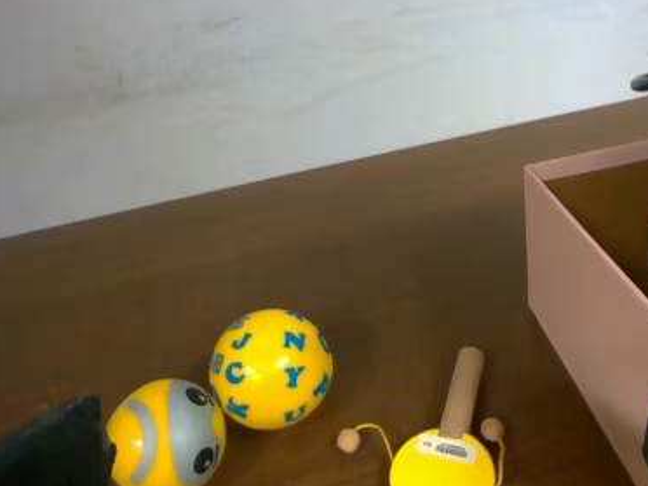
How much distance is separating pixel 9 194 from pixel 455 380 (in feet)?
1.668

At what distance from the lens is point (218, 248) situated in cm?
51.6

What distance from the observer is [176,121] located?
58.3cm

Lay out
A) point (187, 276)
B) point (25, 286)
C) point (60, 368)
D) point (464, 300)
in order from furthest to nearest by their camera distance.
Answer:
point (25, 286), point (187, 276), point (60, 368), point (464, 300)

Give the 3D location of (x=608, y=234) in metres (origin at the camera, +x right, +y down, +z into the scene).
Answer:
(0.168, -0.005, 0.318)

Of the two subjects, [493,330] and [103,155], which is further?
[103,155]

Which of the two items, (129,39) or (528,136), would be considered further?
(528,136)

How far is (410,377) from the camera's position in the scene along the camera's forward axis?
1.097 ft

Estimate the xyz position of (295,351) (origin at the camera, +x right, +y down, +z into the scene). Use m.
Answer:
(-0.014, 0.055, 0.294)

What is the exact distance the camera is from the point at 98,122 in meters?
0.578

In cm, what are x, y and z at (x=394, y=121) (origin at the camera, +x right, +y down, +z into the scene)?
(7.7, -13.2, 60.2)

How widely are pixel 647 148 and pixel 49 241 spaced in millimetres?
549

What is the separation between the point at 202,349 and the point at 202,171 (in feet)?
0.860

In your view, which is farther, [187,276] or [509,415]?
[187,276]

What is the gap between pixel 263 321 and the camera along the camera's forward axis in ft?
0.995

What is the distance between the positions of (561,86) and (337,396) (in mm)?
452

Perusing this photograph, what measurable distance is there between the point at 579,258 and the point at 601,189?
73 millimetres

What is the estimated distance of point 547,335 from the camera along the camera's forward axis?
13.10 inches

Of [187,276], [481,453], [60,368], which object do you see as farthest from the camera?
[187,276]

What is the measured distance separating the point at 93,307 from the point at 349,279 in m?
0.209

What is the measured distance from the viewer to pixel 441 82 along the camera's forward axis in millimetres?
585

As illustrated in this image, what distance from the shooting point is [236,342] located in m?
0.295

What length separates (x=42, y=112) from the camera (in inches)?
22.36
